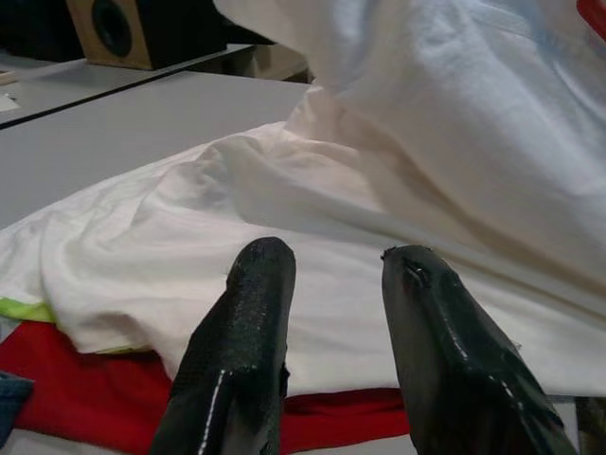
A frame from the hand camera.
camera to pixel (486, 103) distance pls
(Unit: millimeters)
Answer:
177 millimeters.
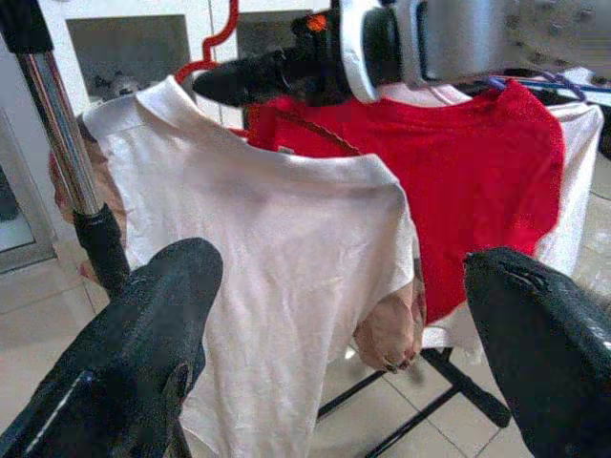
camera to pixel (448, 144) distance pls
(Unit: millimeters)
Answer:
487 millimeters.
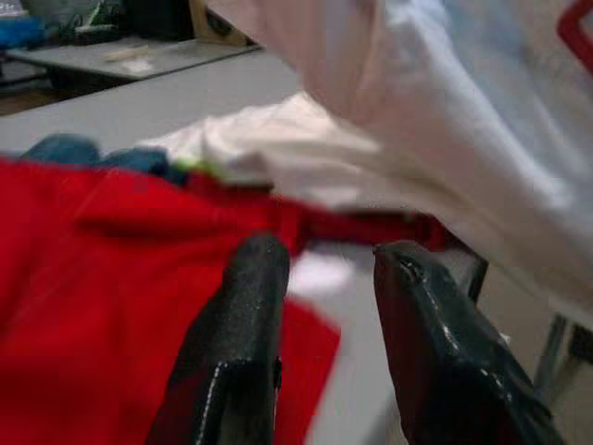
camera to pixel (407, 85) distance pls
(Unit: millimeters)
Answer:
172 millimeters.
